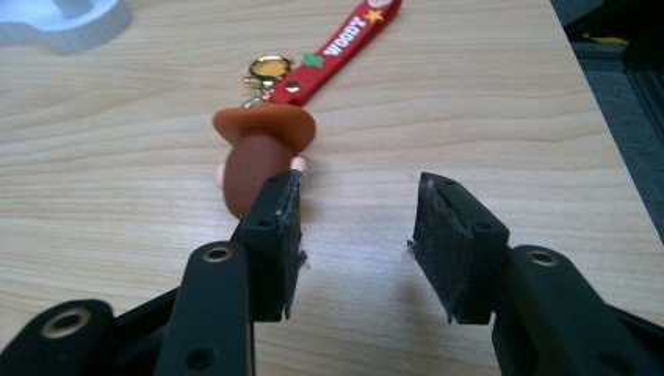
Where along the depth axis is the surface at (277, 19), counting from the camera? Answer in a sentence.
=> The distance from the camera to the surface at (277, 19) is 22.3 cm.
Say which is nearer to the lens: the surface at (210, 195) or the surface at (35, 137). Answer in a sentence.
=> Of the surface at (210, 195) and the surface at (35, 137), the shallower in depth is the surface at (210, 195).
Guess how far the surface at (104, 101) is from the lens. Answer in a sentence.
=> The camera is separated from the surface at (104, 101) by 19.2 cm.
